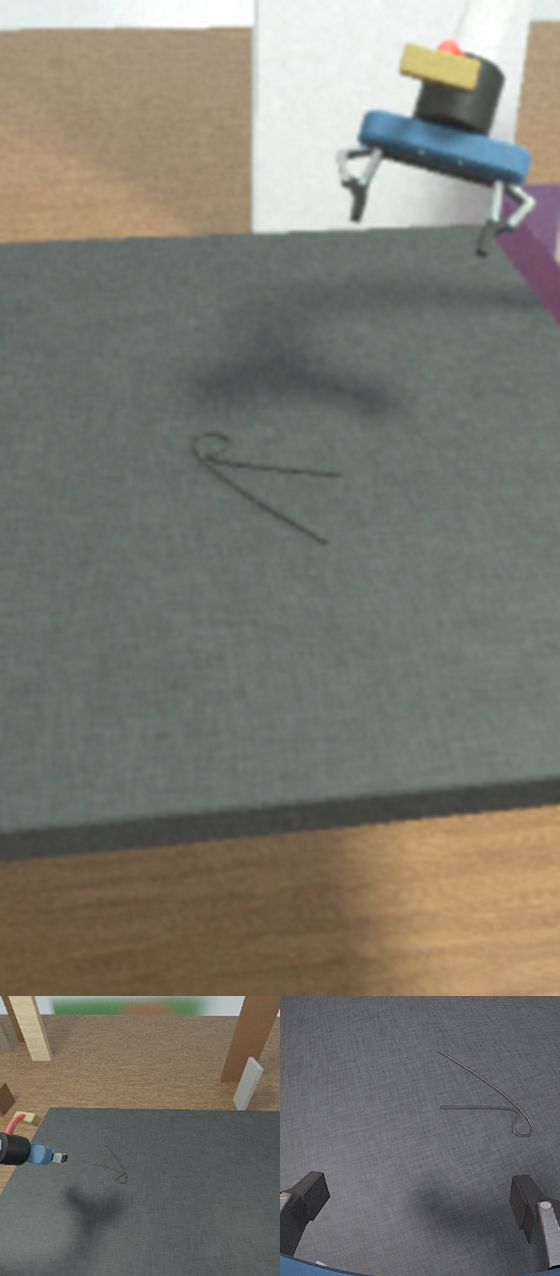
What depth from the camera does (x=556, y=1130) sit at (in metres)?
0.324

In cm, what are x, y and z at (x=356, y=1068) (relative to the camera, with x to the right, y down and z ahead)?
(-9.9, -10.0, 33.7)

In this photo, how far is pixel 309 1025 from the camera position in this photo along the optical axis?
1.177 ft

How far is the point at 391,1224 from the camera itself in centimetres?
27.8

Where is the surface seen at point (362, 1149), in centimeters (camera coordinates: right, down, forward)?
(-7.6, 1.8, 30.3)

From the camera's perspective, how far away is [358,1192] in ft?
0.941

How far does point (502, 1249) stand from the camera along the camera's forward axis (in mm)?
271

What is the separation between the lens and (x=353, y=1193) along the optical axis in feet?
0.939

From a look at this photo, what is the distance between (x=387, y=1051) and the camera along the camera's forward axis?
0.349m

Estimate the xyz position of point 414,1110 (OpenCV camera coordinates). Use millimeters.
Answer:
(-9, -35, 322)

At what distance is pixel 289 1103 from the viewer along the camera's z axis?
31.5 centimetres

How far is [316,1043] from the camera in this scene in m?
0.348
